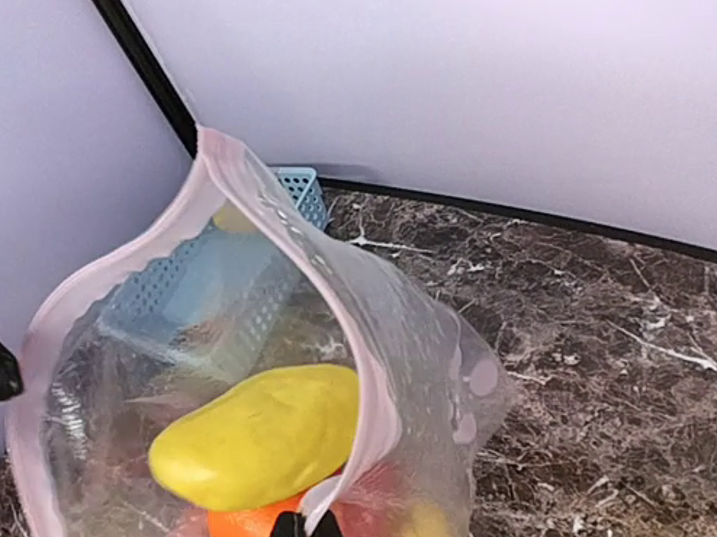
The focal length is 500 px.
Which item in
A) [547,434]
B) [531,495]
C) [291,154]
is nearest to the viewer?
[531,495]

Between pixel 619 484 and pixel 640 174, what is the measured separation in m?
0.328

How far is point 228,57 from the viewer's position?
66.3 cm

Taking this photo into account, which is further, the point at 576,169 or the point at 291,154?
the point at 291,154

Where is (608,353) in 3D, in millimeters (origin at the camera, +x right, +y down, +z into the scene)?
(254, 83, 455)

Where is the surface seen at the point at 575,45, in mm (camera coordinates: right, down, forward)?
(217, -216, 425)

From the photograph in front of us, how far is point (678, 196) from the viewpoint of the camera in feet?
1.593

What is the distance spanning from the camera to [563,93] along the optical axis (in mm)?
473

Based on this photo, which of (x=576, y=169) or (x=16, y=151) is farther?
(x=16, y=151)

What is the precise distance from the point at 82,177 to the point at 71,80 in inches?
6.18

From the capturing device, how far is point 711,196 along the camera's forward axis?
45.9 centimetres

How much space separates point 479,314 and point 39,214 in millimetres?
632

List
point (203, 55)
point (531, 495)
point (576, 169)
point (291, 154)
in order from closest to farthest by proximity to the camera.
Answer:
point (531, 495)
point (576, 169)
point (203, 55)
point (291, 154)

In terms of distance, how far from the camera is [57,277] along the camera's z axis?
0.680m

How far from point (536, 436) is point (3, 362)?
0.427 meters

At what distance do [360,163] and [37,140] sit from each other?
0.488m

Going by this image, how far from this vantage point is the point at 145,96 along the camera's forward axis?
0.760 meters

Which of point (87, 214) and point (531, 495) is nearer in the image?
point (531, 495)

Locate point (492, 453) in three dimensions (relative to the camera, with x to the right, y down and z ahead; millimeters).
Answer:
(128, 170, 431)

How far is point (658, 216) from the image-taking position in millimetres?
521

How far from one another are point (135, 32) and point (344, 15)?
15.28 inches

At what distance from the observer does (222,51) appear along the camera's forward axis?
65.8 centimetres

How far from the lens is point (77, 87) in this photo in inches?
25.53
